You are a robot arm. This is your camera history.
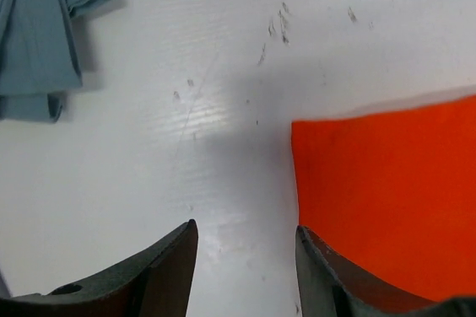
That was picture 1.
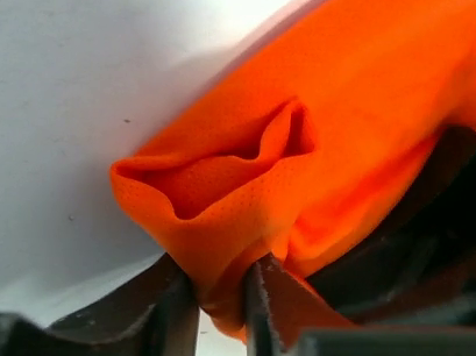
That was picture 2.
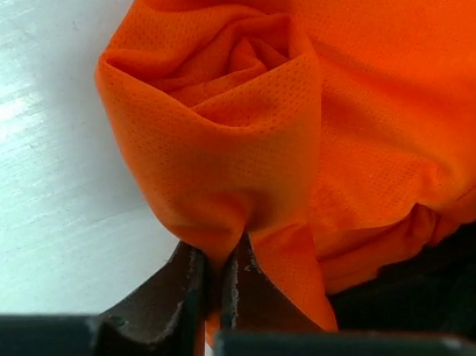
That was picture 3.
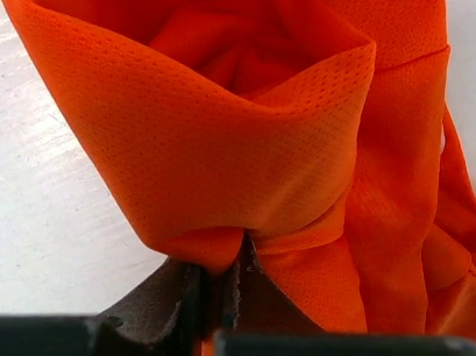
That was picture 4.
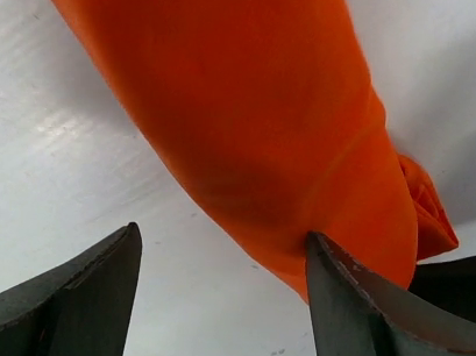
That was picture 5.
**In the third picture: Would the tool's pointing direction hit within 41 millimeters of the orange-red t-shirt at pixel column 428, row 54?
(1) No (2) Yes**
(1) No

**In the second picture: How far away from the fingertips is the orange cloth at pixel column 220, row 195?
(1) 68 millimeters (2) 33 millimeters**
(2) 33 millimeters

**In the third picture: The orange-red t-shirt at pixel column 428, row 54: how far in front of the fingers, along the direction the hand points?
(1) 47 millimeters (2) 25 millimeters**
(1) 47 millimeters

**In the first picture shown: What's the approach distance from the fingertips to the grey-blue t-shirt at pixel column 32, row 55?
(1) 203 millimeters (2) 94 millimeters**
(2) 94 millimeters

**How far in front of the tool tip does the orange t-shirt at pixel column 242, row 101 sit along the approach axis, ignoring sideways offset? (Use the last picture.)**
26 millimeters

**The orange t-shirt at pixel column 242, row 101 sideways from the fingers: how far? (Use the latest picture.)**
right: 6 millimeters

